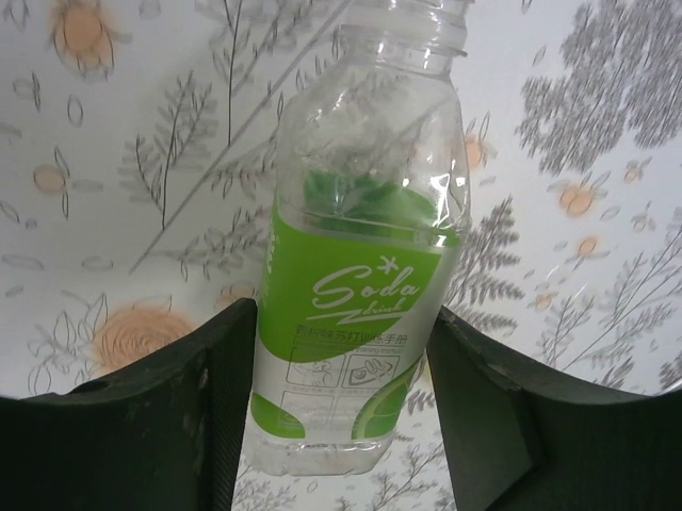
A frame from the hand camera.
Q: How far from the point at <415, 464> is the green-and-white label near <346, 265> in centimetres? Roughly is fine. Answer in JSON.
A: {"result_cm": 19}
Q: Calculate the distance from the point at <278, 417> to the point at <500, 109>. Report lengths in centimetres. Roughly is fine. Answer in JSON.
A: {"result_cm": 13}
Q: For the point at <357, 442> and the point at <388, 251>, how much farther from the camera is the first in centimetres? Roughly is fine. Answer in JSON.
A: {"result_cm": 3}
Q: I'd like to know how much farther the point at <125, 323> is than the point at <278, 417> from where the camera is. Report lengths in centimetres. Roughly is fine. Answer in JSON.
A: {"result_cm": 4}
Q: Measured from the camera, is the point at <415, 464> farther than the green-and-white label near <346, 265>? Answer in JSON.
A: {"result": true}
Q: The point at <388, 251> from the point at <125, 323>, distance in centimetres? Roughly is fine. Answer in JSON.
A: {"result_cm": 12}
